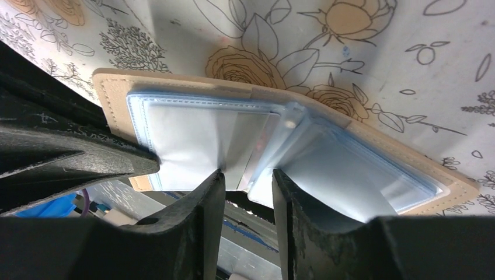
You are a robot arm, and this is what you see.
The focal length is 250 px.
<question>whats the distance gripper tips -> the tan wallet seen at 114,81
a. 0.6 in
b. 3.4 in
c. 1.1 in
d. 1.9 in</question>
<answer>b.</answer>
